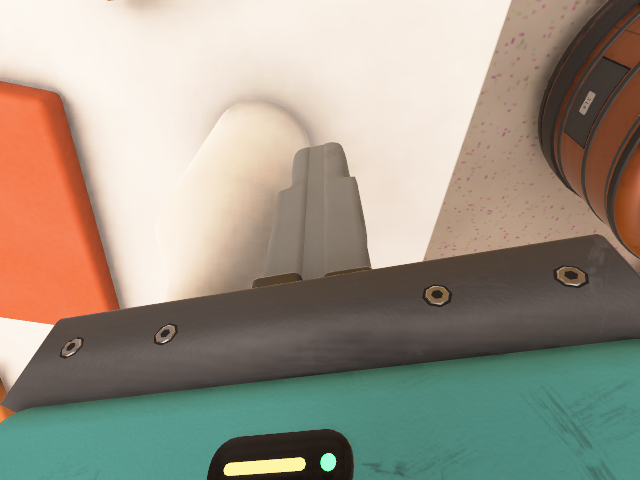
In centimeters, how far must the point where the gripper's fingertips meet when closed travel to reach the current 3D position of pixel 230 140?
6.2

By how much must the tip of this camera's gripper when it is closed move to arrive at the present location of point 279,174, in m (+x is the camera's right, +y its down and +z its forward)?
(-0.021, -0.002, 0.027)

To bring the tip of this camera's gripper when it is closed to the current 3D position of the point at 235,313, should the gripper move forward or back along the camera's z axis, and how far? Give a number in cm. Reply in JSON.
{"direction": "back", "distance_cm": 8.2}

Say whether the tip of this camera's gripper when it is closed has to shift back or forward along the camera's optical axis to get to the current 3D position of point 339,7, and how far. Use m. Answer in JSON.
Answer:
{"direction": "forward", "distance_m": 0.046}

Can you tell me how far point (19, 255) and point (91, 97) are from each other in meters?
0.166

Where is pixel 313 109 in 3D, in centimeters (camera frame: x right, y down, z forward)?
(-0.4, -8.6, 23.2)

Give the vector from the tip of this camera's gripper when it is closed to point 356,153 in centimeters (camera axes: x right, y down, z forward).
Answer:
(2.5, -3.0, 10.2)

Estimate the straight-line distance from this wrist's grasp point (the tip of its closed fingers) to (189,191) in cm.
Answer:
5.8

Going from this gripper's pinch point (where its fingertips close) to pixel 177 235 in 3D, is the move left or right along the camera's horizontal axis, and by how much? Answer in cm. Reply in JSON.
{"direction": "left", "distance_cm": 6.0}

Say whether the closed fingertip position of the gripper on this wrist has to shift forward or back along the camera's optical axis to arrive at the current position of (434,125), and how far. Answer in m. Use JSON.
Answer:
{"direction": "forward", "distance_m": 0.087}

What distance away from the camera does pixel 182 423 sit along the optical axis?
0.171 feet

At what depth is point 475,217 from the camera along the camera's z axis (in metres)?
1.237

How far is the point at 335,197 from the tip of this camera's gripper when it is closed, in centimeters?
4.3

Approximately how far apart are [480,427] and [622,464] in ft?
0.045

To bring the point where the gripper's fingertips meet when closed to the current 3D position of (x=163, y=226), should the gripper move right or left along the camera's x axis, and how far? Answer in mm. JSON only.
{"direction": "left", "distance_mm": 70}

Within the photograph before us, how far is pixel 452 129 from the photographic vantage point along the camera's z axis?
237 mm

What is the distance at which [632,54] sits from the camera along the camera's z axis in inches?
26.16

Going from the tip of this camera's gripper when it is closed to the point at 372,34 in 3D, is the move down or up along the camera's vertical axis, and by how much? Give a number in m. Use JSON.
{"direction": "up", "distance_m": 0.087}

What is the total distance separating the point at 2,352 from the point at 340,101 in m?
0.528

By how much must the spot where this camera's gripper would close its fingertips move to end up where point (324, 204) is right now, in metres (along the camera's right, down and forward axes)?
(0.000, 0.020, -0.040)
